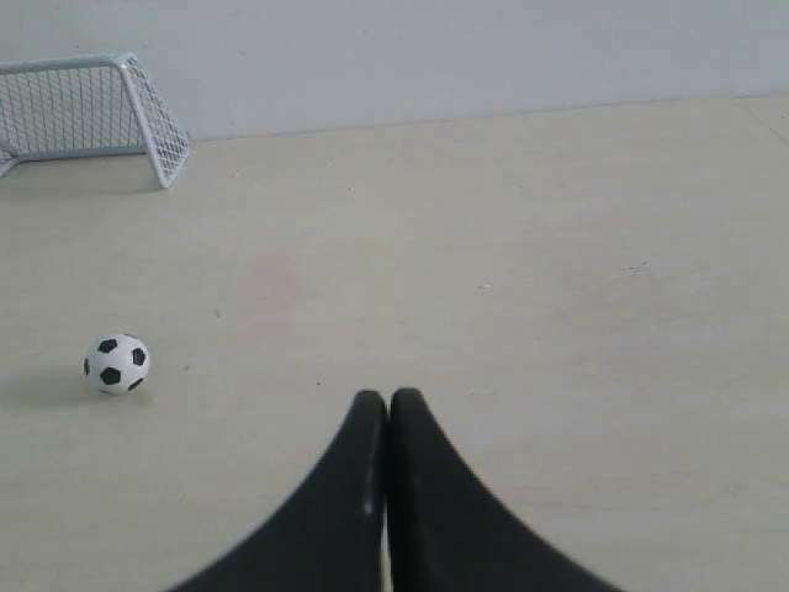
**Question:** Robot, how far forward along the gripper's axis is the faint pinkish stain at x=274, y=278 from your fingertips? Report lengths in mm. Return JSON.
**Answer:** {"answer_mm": 327}

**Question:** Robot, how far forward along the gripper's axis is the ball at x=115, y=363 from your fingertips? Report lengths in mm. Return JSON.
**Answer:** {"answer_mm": 212}

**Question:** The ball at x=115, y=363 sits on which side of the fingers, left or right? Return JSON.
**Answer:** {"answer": "left"}

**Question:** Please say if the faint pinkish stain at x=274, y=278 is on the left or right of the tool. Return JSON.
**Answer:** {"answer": "left"}

